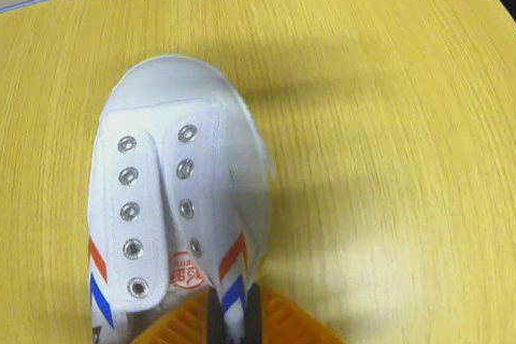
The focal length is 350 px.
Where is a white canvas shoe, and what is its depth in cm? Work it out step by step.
Pixel: (170, 182)
Edges: (88, 211), (268, 218)
Size in pixels = √((268 − 88)² + (218 − 211)²) = 180 px
True size ≈ 7.9 cm
Depth = focal length × true size / size in pixels = 350 × 7.9 / 180 = 15.4 cm
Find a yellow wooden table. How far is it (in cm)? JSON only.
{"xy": [401, 128], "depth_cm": 18.5}
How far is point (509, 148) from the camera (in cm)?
17.1
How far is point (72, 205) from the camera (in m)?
0.193
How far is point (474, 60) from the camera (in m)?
0.196
